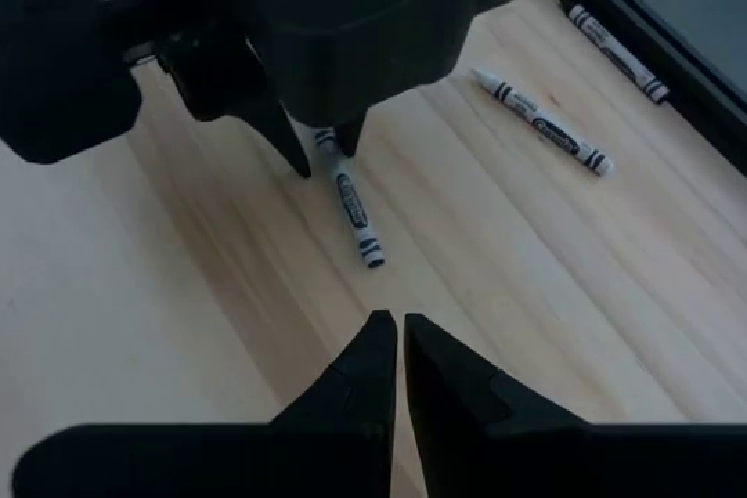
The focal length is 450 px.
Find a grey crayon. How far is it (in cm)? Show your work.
Position in the image: (541, 119)
Edge pixels: (473, 70), (609, 170)
Span in the image = √((609 - 473)² + (170 - 70)²) = 169 px
Actual span ≈ 9.0 cm
Depth = focal length · actual span / span in the image = 450 · 9.0 / 169 = 24.0 cm
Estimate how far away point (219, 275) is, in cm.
19.2
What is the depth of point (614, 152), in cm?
24.3
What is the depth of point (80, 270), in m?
0.19
